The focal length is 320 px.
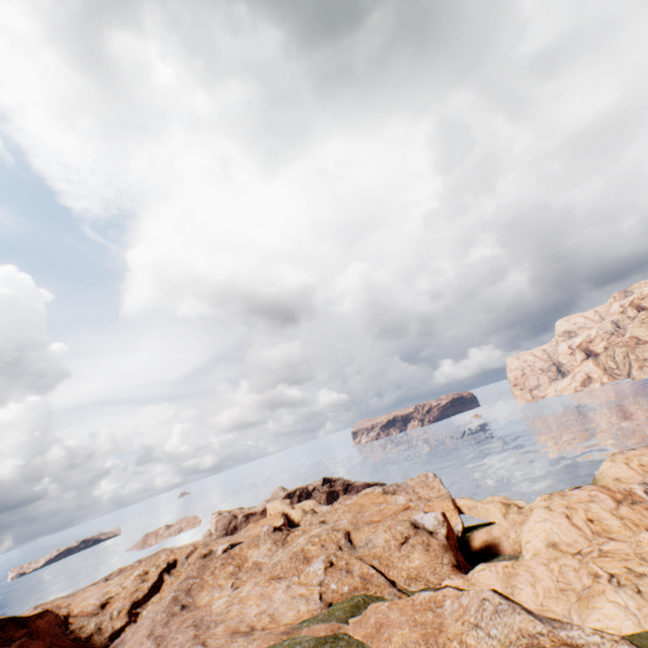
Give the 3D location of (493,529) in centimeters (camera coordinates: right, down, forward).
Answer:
(2233, 2699, 4266)

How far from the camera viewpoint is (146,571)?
59.0m

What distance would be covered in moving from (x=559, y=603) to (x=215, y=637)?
1076 inches

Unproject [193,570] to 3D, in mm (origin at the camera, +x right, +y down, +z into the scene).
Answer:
(-19438, 36834, 48406)

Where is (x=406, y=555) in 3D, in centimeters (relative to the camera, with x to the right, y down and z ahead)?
(911, 2553, 3575)

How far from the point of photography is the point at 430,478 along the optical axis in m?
71.7

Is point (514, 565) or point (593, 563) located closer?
point (593, 563)

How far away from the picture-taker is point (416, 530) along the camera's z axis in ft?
123

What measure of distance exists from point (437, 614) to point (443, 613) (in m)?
0.44

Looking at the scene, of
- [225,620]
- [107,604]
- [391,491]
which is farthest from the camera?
[391,491]

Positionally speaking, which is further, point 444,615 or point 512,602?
point 444,615

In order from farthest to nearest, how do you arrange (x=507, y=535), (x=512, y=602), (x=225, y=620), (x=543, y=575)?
1. (x=507, y=535)
2. (x=225, y=620)
3. (x=543, y=575)
4. (x=512, y=602)

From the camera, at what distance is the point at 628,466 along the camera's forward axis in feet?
141

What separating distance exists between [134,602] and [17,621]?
1753 cm

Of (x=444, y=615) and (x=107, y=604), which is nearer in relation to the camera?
(x=444, y=615)

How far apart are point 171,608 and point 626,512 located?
48.6 metres

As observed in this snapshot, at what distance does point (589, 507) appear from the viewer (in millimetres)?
27547

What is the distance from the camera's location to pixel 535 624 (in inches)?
621

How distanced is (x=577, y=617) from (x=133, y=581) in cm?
6766

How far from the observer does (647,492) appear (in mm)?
28906

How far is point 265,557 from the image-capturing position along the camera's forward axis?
161ft

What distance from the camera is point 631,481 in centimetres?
4119

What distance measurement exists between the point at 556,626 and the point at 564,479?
67.9 m
